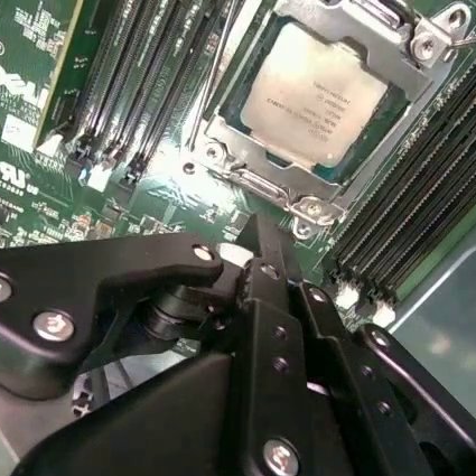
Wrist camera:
**Question:** In terms of width, is the cpu larger than 1 inch? Yes or no?
**Answer:** Yes.

**Question:** The metal-framed socket: which way does the green motherboard seen at [12, 146] have to move to get there, right or left?
**Answer:** right

**Question:** Which side of the image would the cpu move toward on its way to the green motherboard seen at [12, 146], the left or the right?
**Answer:** left

**Question:** To put the metal-framed socket at the green motherboard seen at [12, 146], which way in the frame must it move? Answer with up or down.
**Answer:** down

